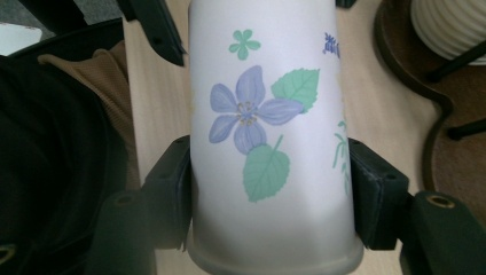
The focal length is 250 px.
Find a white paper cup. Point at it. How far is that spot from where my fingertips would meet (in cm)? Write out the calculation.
Where the fingertips would meet: at (262, 151), depth ≈ 11.2 cm
White paper cup: at (274, 219), depth ≈ 5.7 cm
Ahead = object depth - fingertip depth = 5.7 - 11.2 = -5.5 cm
Right of the fingertips ≈ -0.1 cm
Down from the fingertips ≈ 1.2 cm
Straight-line distance = √(ahead² + right² + down²) = √((-5.5)² + (-0.1)² + 1.2²) = 5.6 cm
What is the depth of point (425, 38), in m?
0.16
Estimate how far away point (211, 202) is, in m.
0.06
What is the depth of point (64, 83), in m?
0.25
